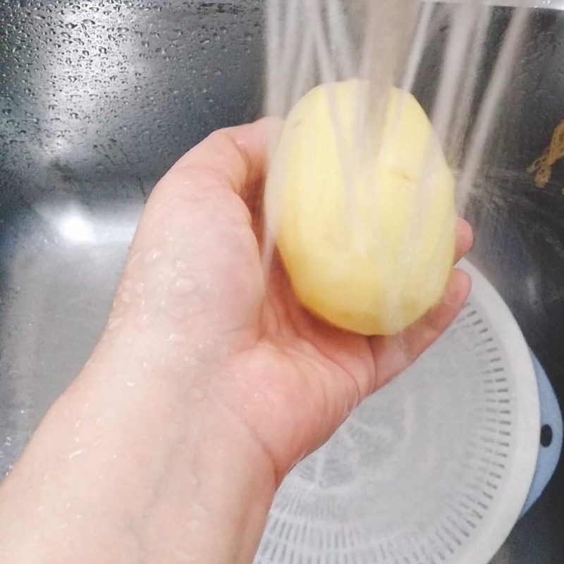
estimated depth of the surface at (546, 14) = 446 mm
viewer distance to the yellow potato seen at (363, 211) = 340 mm
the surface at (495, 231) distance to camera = 500 mm
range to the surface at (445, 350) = 478 mm
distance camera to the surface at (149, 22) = 475 mm
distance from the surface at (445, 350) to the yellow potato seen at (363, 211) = 159 mm
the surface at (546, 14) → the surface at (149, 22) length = 191 mm
